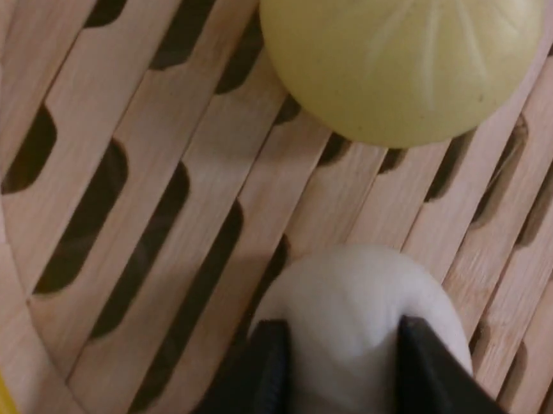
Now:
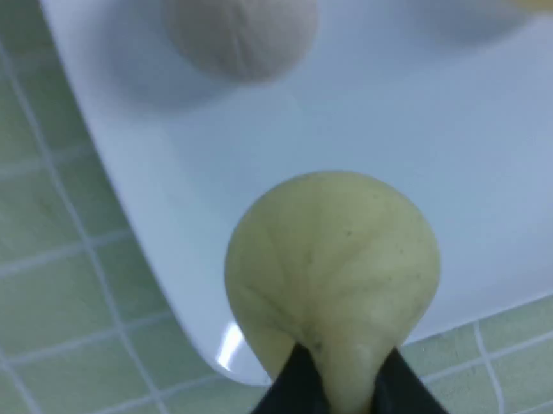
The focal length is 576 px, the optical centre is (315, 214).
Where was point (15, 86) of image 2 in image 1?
out of view
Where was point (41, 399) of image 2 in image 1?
out of view
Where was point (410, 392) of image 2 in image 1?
on the gripper
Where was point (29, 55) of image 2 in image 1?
out of view
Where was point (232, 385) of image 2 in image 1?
out of view
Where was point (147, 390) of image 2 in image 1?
out of view
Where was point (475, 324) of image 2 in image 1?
out of view
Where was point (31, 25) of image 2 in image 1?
out of view
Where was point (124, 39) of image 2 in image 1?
out of view
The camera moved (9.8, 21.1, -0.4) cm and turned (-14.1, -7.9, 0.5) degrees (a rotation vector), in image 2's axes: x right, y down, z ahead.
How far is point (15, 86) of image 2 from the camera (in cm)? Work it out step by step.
Match in image 1: out of view, so can't triangulate
Depth ~ 22.0 cm
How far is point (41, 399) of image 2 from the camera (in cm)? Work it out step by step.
Match in image 1: out of view, so can't triangulate
Depth ~ 24.5 cm
